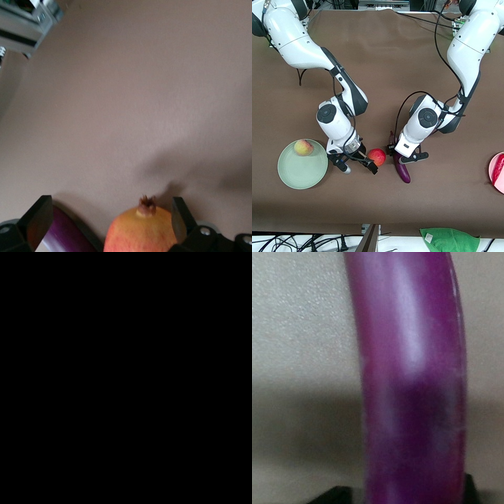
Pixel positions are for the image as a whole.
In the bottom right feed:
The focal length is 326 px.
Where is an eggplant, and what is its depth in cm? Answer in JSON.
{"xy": [407, 356], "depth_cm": 10.3}
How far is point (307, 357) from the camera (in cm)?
13.5
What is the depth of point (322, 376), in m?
0.136
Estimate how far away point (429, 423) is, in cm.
10.6
